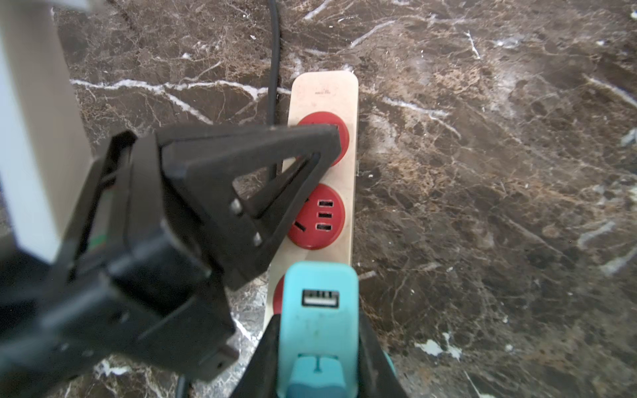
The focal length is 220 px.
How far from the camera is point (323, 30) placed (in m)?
0.196

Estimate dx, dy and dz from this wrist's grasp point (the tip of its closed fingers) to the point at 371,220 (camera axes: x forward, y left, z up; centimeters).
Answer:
(5.7, -3.6, 3.6)

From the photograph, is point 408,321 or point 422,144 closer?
point 408,321

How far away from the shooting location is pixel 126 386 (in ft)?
0.511

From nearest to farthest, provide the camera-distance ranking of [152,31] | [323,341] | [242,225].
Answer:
[323,341] → [242,225] → [152,31]

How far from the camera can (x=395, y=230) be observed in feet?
0.486

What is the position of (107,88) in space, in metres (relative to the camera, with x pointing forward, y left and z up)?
(0.226, 0.213, 0.104)

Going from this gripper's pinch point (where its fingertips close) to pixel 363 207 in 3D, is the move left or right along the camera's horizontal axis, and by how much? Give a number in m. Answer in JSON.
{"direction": "right", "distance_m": 0.032}

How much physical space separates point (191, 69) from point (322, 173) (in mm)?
183

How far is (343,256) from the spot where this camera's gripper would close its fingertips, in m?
0.040

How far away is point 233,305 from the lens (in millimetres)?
155

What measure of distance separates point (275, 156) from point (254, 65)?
0.145 meters

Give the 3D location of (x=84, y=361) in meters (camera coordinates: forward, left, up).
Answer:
(0.076, 0.080, -0.053)

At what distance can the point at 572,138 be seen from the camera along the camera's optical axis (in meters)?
0.142

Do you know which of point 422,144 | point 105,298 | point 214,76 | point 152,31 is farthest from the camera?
point 152,31

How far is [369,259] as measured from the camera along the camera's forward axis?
14.7 cm

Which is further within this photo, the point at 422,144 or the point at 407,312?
the point at 422,144

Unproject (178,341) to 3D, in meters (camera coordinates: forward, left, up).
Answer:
(0.064, 0.040, -0.039)

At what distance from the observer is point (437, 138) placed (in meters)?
0.157

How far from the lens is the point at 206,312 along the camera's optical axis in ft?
0.213

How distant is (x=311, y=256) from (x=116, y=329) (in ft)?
0.289

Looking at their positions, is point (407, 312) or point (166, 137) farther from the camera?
point (407, 312)

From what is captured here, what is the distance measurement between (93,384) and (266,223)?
0.183 m

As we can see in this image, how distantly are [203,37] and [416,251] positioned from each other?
0.861ft

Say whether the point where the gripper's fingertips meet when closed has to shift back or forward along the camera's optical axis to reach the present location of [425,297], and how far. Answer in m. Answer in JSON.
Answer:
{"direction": "forward", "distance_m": 0.042}

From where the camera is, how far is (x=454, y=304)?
13.3 cm

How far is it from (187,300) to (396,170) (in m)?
0.140
